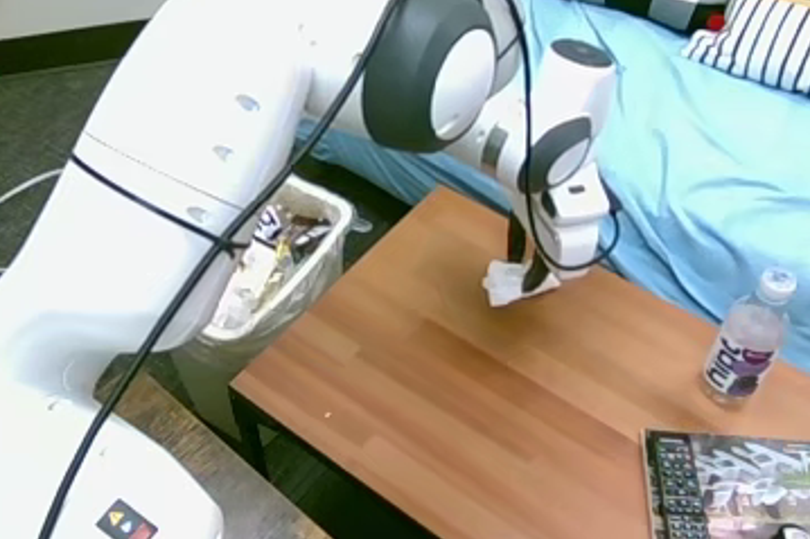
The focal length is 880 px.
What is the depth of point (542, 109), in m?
0.881
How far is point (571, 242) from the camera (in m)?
0.981
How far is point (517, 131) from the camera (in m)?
0.875
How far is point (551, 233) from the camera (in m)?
1.020
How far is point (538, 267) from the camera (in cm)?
108.3
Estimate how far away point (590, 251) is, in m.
0.994
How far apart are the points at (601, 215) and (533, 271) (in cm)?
15.1
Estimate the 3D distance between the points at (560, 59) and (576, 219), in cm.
17.9
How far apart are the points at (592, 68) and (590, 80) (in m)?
0.011
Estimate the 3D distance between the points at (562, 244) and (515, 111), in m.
0.179
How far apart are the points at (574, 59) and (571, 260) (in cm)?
23.1
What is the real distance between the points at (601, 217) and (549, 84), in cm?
17.5
